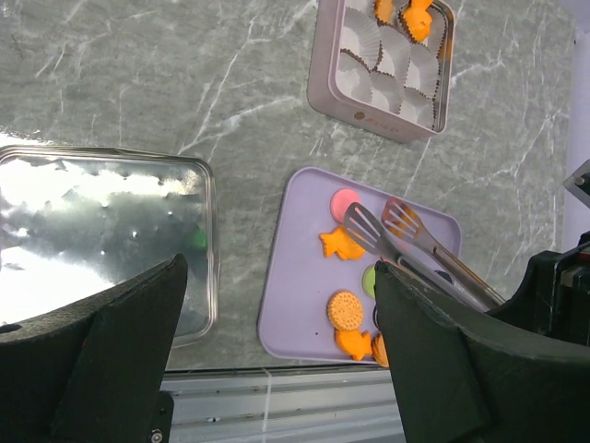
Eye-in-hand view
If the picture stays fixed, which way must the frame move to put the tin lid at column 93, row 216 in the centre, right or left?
left
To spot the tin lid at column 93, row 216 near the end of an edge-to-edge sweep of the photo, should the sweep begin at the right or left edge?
right
